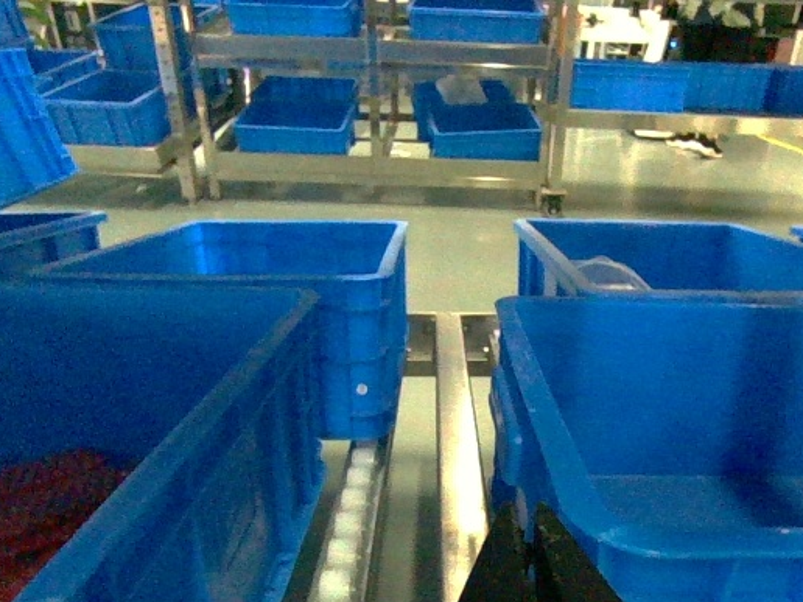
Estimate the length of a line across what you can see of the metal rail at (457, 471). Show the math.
Physical size ~ 3.7 cm
Edges: (439, 472), (480, 471)
Size in the image = sqrt((480 - 439)**2 + (472 - 471)**2) = 41 px
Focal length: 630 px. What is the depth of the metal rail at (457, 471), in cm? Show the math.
Distance from the camera = focal length * physical size / size in the image = 630 * 3.7 / 41 = 56.9 cm
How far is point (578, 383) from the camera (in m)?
0.516
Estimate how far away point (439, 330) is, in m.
0.920
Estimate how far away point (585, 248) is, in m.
0.957
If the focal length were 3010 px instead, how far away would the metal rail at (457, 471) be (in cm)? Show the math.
Distance from the camera = focal length * physical size / size in the image = 3010 * 3.7 / 41 = 271.6 cm
